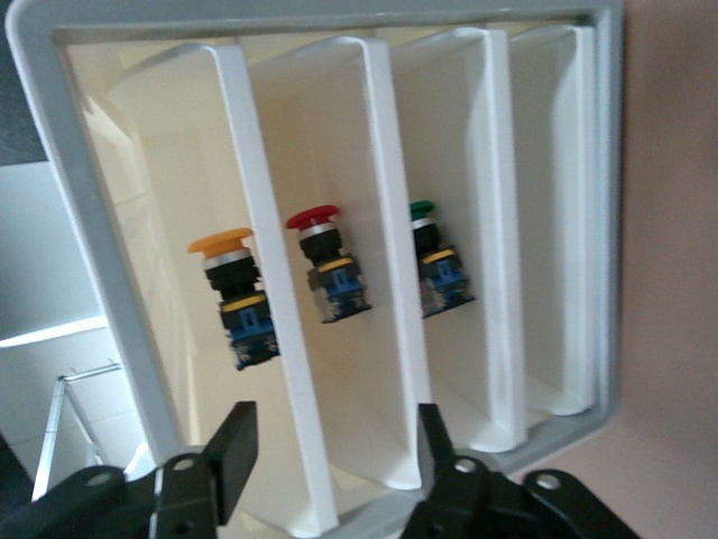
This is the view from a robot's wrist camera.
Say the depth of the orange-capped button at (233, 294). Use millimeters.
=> 248 mm
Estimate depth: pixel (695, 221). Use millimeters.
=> 235 mm
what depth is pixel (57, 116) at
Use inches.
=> 6.1 in
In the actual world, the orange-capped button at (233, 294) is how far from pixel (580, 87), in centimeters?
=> 23.4 cm
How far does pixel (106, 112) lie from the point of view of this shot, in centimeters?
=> 22.9 cm
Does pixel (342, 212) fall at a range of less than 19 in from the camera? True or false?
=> true
